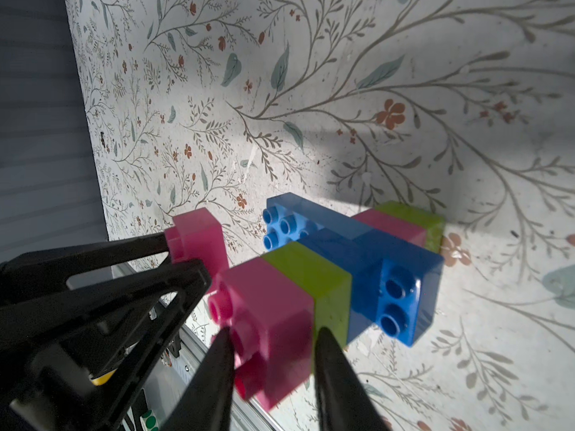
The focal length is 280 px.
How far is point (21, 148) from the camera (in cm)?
59.0
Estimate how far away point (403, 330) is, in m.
0.107
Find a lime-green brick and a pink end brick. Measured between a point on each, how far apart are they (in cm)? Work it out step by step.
Lime-green brick: pixel (316, 274), depth ≈ 10.1 cm
Pink end brick: pixel (258, 303), depth ≈ 8.7 cm
Gap across the image ≈ 2.0 cm
Depth gap = 10.1 − 8.7 = 1.4 cm
Distance = √(gap across the image² + depth gap²) = √(2.0² + 1.4²) = 2.4 cm
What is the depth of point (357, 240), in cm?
12.3
